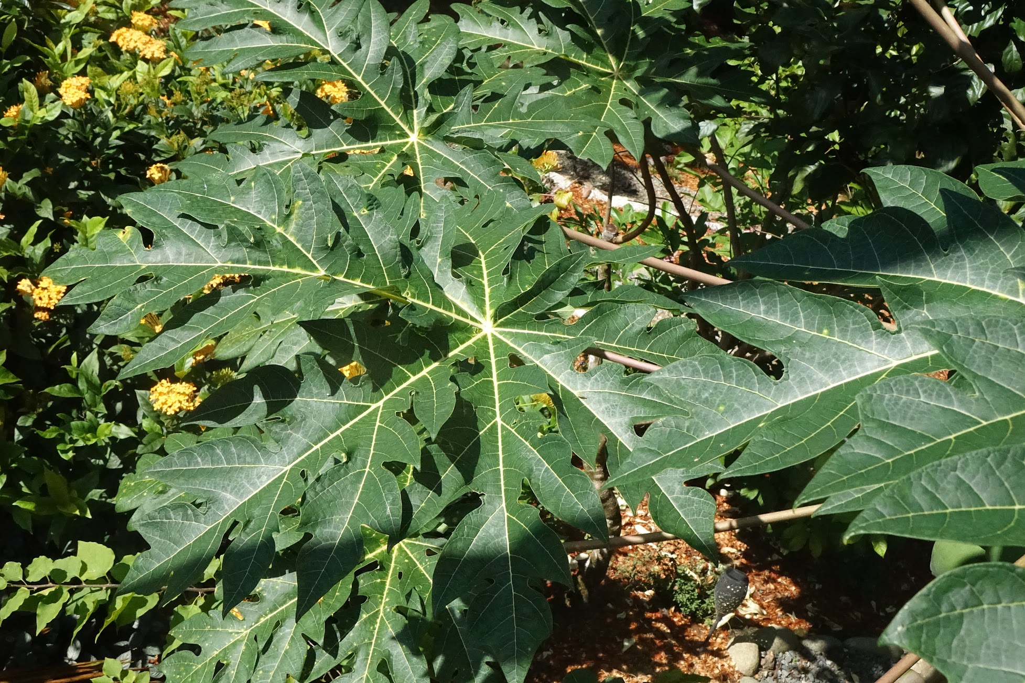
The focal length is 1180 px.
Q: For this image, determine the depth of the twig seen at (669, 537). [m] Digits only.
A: 1.517
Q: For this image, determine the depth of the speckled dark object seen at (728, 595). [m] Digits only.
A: 2.616
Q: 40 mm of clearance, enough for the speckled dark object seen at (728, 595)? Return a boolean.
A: False
